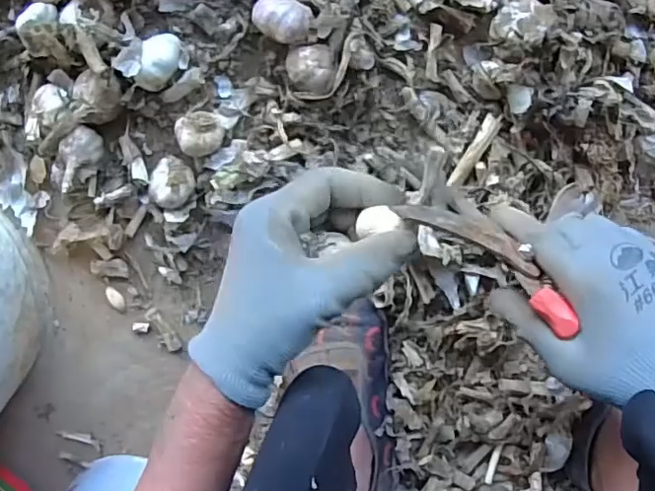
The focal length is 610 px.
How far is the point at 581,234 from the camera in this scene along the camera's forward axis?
344 millimetres

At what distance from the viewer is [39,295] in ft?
1.918

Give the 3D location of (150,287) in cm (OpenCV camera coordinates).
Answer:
(-17.1, 3.7, 56.7)

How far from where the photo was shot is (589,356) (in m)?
0.311

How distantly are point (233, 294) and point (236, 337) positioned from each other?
0.023 meters

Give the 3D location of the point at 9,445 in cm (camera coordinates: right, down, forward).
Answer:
(-43.2, 24.5, 69.7)

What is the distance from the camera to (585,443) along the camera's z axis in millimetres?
459

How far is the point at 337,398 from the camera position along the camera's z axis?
332 mm

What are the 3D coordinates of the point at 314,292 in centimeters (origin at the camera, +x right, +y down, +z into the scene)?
(-0.6, 2.4, 31.3)

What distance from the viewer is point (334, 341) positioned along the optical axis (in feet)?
1.654

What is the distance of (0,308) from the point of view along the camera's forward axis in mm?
508

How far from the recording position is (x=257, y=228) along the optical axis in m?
0.325

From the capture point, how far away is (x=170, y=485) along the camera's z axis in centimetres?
31.0
